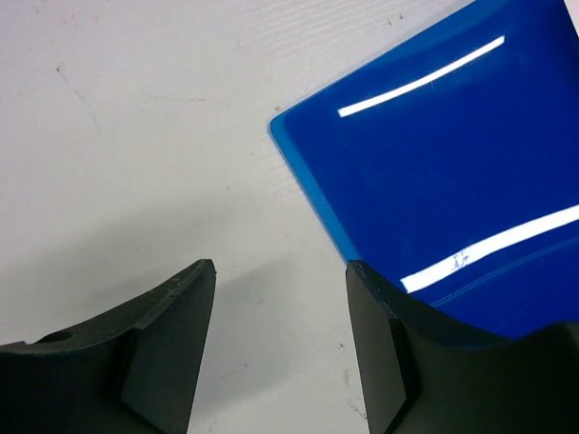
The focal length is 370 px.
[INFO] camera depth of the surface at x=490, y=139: 9.1 in.
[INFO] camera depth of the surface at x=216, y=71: 8.4 in.
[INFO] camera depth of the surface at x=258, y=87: 8.6 in.
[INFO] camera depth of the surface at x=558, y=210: 9.4 in.
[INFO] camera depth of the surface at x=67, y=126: 8.2 in.
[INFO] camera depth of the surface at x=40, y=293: 8.4 in.
